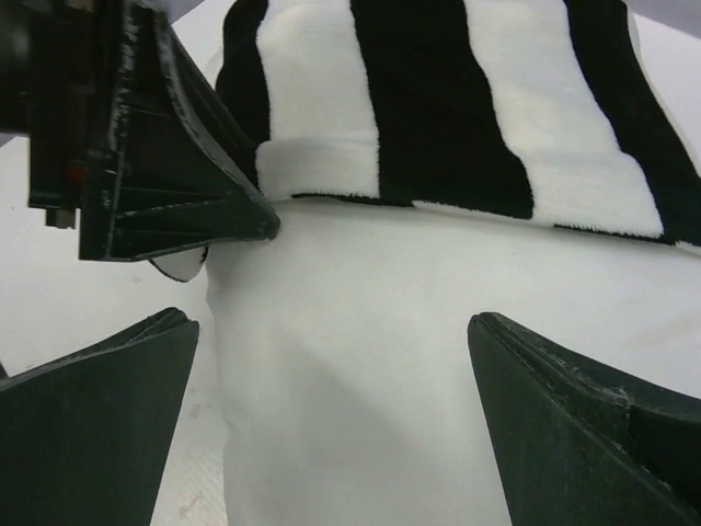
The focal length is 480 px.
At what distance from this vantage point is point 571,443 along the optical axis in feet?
0.291

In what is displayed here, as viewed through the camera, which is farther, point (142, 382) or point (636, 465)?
point (142, 382)

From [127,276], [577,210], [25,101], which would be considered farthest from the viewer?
[127,276]

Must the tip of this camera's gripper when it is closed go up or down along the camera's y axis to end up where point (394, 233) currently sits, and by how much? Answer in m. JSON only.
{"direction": "up", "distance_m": 0.032}

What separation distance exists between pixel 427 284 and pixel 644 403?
144mm

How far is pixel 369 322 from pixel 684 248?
14.6 cm

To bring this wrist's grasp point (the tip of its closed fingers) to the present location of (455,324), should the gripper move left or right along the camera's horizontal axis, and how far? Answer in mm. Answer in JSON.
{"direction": "right", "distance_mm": 53}

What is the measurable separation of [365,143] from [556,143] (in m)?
0.092

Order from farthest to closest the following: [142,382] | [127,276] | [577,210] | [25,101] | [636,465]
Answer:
[127,276]
[577,210]
[25,101]
[142,382]
[636,465]

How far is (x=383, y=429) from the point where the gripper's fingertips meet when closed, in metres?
0.075

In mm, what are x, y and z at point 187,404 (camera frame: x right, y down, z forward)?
(-132, 115, 382)

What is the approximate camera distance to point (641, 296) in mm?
211

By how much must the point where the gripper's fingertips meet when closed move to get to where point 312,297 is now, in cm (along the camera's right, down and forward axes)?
(-1.1, -0.2, 7.2)

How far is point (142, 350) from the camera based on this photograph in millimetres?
111

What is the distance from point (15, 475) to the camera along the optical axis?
6.7 centimetres

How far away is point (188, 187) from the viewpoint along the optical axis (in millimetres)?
188

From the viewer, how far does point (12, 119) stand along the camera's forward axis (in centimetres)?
15.5

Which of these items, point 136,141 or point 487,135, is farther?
point 487,135

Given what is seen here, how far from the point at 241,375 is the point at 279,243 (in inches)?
2.57

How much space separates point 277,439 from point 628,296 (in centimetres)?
16.7

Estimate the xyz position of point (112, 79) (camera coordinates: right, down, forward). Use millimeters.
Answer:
(-77, -59, 150)

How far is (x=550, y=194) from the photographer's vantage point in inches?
8.57

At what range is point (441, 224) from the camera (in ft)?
0.735

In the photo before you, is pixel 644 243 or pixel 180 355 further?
pixel 644 243

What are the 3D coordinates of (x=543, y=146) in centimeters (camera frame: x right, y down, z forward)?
(9.2, -5.6, 22.8)

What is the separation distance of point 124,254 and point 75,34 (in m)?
0.079

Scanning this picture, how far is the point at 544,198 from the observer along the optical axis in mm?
217
